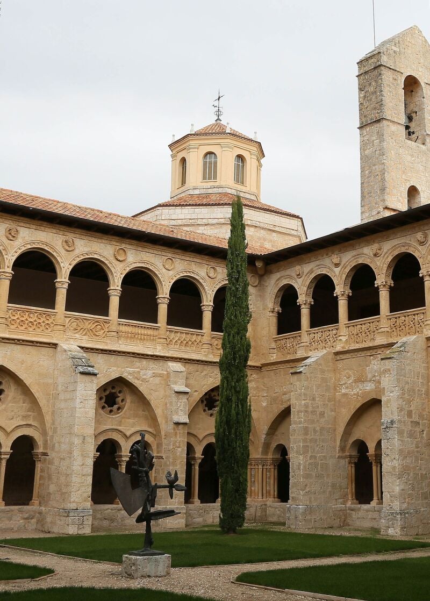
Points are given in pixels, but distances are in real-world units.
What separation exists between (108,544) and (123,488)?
434 cm

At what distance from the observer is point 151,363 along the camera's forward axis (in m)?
19.5

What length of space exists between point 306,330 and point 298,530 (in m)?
5.65

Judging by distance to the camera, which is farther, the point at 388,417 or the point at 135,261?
the point at 135,261

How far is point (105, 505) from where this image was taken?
59.2 ft

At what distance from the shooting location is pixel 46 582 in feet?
29.8

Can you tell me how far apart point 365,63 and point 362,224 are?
402 inches

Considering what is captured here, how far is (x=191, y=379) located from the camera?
66.2 feet

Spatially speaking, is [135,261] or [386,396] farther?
[135,261]

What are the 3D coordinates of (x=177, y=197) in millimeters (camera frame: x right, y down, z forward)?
(-1570, -4349, 30828)

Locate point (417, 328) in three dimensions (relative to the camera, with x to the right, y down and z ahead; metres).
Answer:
(4.89, 0.68, 17.73)

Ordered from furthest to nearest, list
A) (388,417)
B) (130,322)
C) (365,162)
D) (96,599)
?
(365,162)
(130,322)
(388,417)
(96,599)

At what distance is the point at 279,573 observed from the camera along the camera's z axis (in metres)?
9.91

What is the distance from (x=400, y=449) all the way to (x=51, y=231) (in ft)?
32.6

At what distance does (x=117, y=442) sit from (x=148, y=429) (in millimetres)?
906

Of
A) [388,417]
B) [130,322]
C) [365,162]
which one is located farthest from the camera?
[365,162]

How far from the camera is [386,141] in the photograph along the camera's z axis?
24953 mm

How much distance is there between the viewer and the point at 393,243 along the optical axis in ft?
61.5

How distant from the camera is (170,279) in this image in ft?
67.5

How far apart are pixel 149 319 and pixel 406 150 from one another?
10738mm

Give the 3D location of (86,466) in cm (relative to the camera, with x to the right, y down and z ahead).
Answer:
(-292, 376, 1662)

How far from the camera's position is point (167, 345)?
793 inches

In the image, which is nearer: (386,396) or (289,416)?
(386,396)
